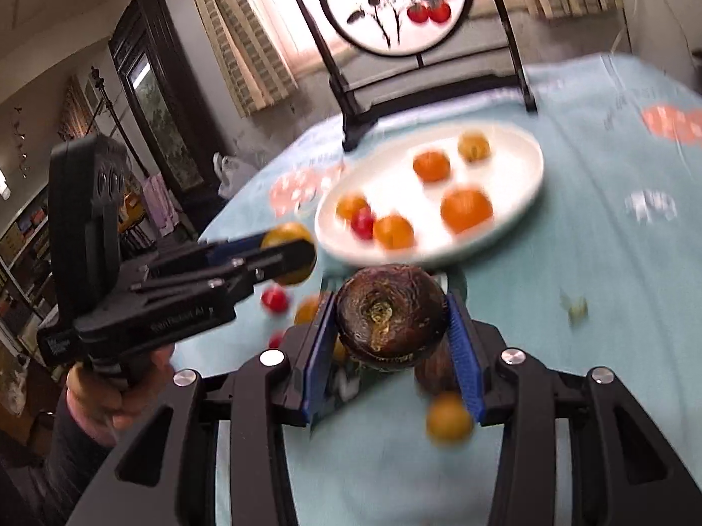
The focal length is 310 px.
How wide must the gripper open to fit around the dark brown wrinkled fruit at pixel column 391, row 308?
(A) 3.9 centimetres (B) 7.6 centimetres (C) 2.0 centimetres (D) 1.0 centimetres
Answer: A
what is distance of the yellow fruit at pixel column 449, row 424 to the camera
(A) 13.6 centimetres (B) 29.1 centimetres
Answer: A
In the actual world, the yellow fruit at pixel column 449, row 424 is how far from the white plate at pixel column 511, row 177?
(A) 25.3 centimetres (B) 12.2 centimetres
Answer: A
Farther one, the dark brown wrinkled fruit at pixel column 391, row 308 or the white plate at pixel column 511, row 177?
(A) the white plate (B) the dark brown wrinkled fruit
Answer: A
